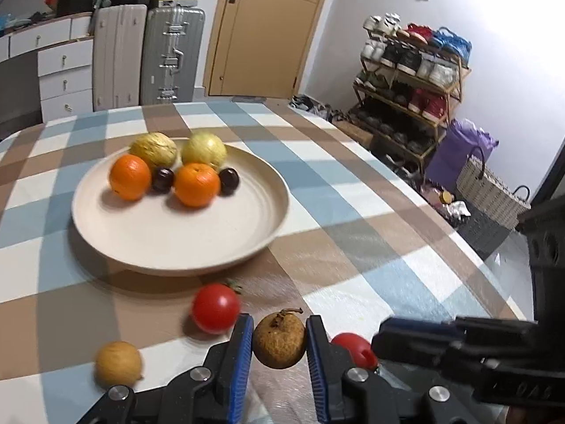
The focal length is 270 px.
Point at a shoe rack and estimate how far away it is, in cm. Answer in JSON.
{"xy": [410, 85], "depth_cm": 129.7}
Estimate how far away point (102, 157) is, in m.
0.275
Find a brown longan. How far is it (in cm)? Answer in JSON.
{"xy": [278, 339], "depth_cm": 11.1}
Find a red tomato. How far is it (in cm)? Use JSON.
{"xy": [216, 307], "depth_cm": 15.2}
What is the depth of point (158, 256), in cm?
19.3
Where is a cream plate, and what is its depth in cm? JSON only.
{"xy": [163, 244], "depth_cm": 20.2}
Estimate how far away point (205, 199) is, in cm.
23.1
